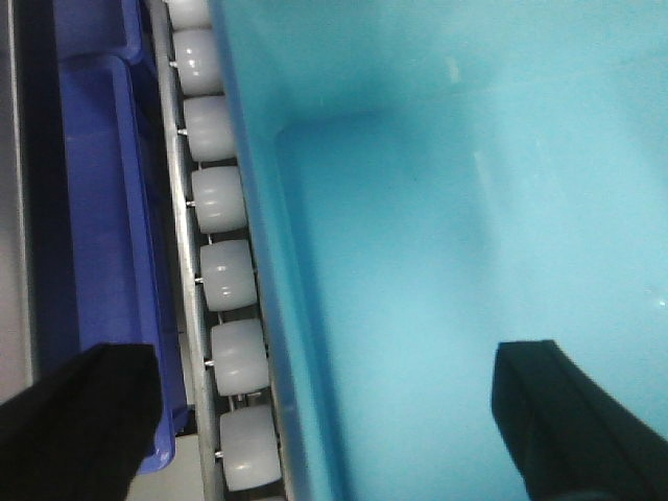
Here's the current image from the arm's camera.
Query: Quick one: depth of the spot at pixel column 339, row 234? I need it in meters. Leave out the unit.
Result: 0.237
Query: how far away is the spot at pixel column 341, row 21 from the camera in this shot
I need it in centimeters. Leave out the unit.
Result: 19.3
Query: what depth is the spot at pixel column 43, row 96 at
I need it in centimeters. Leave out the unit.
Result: 24.8
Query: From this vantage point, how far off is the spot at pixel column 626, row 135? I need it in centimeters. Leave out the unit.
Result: 25.3
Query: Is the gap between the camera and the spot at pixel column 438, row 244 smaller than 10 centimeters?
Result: No
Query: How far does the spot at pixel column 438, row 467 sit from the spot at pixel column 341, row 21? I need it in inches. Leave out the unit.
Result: 7.2
